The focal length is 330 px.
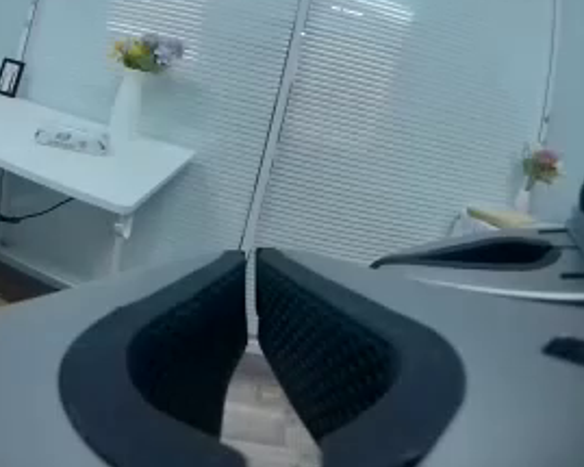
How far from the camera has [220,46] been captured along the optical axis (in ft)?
3.282

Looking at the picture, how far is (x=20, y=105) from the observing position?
2.992 ft

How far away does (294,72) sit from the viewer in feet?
3.428

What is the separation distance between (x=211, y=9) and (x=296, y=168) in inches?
26.26

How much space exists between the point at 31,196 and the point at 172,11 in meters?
0.984

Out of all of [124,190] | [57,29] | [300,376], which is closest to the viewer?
[300,376]

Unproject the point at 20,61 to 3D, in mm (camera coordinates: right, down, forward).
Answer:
(-1101, -593, 921)

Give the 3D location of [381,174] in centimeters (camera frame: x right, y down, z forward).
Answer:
(33.5, -20.5, 122.0)

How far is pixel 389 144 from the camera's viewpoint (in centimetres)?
117.9

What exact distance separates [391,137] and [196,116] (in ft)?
2.397

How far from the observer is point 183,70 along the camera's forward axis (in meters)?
1.024

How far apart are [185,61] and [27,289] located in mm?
1204

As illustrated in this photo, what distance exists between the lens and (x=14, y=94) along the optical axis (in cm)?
95.5

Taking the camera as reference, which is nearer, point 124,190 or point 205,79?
point 124,190

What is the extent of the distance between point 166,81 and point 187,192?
0.427m

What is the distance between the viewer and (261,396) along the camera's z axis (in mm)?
1328

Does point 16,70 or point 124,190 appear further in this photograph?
point 16,70

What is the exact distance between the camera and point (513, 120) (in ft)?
3.910

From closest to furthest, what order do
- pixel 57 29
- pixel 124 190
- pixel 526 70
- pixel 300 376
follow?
pixel 300 376 < pixel 124 190 < pixel 57 29 < pixel 526 70

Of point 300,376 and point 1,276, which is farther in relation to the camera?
point 1,276

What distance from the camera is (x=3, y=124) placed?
0.672 metres

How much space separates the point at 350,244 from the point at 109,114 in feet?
3.472

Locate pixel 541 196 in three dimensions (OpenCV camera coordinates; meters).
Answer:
(1.059, -0.074, 1.274)
